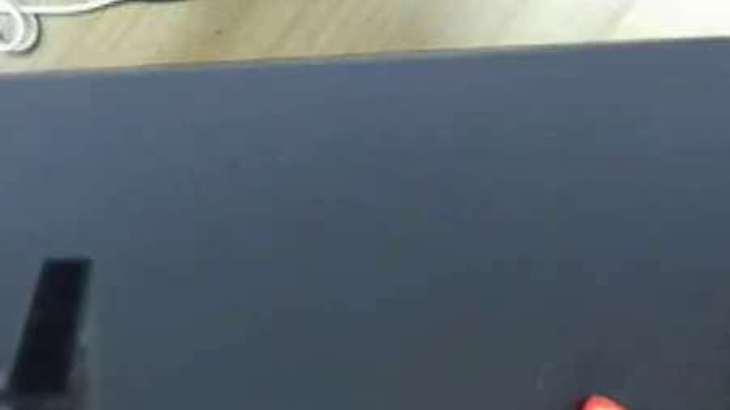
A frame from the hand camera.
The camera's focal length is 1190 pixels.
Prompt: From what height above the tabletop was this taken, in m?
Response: The camera is at 0.512 m.

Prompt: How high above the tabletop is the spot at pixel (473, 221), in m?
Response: Its height is 0.000 m.

